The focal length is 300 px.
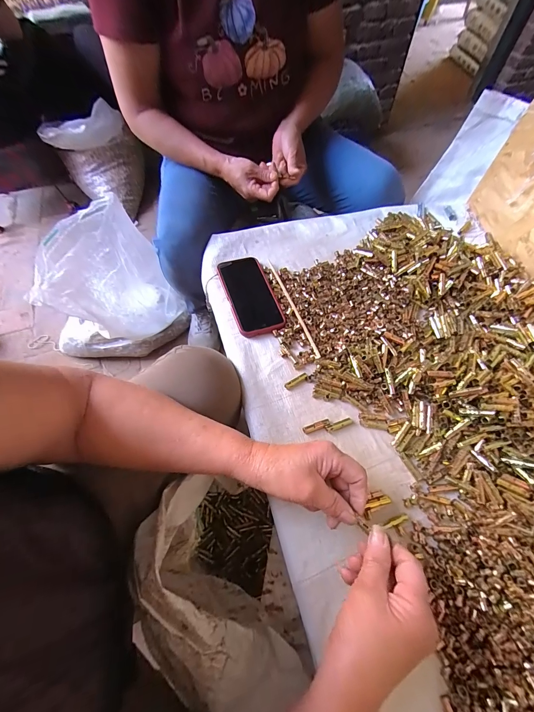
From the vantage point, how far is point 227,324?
50.5 centimetres

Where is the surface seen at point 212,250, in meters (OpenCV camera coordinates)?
(-0.103, -0.196, 0.563)

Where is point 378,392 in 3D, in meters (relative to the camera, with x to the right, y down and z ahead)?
(0.163, 0.053, 0.441)

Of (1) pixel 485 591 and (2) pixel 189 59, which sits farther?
(2) pixel 189 59

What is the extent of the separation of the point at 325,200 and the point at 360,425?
0.567m

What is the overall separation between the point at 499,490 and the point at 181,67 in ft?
2.543

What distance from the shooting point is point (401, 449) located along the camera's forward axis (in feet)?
1.366

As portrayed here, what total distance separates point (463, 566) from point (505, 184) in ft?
1.989

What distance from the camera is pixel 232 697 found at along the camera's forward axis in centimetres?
34.6

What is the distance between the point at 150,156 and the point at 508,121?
3.247ft

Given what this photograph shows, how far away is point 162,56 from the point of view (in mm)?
464

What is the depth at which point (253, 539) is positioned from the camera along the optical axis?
66.3 centimetres

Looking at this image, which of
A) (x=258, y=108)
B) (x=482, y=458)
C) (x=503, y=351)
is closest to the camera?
(x=482, y=458)

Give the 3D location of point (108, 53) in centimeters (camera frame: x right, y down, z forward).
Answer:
(-25.1, -47.6, 47.5)

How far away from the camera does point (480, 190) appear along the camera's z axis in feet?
1.881

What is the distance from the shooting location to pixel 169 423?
0.328 meters

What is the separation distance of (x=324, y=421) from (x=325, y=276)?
0.883ft

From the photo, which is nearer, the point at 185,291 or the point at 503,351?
the point at 503,351

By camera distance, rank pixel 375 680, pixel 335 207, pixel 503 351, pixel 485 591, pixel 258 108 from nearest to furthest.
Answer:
pixel 375 680, pixel 485 591, pixel 503 351, pixel 258 108, pixel 335 207

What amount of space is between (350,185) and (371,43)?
114.1cm

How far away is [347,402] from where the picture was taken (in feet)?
1.475

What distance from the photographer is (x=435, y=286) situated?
1.710 ft

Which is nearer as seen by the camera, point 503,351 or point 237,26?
point 503,351
